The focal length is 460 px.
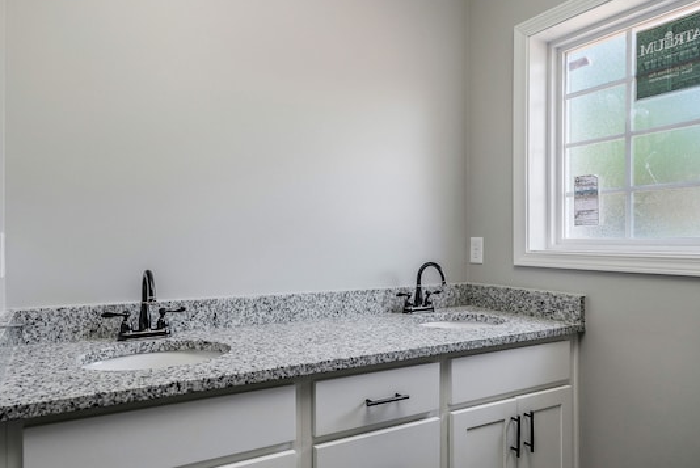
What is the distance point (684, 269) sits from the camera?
1461 mm

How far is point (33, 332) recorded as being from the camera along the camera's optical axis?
1345 mm

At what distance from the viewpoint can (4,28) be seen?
1342 mm

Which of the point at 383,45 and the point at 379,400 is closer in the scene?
the point at 379,400

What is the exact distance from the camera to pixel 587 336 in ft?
5.76

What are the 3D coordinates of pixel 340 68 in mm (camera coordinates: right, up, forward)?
(-42, 682, 1916)

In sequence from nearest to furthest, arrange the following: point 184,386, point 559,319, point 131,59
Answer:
point 184,386 → point 131,59 → point 559,319

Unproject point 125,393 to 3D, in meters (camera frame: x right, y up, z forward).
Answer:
(-0.46, -0.33, 0.93)

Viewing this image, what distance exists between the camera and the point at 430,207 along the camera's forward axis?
7.08ft

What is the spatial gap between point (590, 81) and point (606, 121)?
7.6 inches

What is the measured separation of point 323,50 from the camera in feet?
6.16

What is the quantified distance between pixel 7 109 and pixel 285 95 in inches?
35.4

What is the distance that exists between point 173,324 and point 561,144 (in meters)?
1.73

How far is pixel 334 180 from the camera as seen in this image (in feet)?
6.21

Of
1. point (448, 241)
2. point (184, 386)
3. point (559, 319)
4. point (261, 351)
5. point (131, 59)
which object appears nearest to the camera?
point (184, 386)

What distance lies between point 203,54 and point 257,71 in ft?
0.66

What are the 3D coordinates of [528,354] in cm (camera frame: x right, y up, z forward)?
(63, -42, 162)

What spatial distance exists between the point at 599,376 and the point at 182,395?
148cm

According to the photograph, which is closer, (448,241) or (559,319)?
(559,319)

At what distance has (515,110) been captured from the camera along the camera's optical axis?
2027 millimetres

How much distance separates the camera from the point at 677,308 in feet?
4.91

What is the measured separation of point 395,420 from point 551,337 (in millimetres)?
717

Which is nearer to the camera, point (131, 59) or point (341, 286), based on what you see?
point (131, 59)
